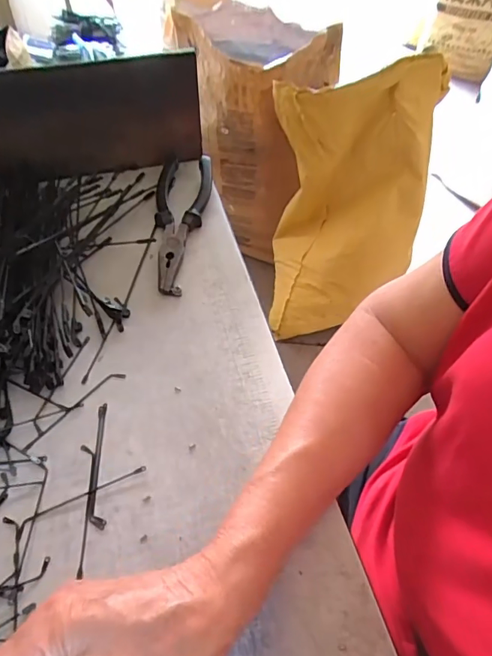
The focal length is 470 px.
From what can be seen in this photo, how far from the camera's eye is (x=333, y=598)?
0.278 metres

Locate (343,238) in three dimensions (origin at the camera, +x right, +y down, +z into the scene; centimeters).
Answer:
(22.4, -20.5, 108.3)

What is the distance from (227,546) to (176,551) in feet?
0.269

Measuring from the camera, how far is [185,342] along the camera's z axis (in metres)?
0.390

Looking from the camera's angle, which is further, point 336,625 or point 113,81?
point 113,81

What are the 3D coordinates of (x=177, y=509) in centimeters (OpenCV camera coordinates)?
(-4.5, 11.9, 30.9)

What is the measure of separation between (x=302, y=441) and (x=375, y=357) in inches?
3.13

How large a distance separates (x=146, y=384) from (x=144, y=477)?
75 millimetres

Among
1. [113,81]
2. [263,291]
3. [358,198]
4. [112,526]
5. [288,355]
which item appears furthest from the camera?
[263,291]

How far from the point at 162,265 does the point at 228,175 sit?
822mm

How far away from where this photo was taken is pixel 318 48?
39.61 inches

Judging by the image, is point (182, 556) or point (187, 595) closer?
point (187, 595)

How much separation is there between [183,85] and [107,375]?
0.302 metres

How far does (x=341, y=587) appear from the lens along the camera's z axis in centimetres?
28.2

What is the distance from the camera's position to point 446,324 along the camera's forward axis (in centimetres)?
29.0

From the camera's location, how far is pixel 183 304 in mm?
412

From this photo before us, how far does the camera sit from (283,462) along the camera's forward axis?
0.862 feet

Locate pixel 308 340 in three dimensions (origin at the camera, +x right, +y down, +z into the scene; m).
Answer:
(0.170, 0.034, 1.291)

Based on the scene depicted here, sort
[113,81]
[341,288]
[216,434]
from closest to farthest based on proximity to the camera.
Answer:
[216,434]
[113,81]
[341,288]

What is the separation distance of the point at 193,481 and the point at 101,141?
0.370m

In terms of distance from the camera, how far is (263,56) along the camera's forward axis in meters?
1.169

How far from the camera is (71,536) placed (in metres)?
0.296

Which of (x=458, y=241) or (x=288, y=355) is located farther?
(x=288, y=355)
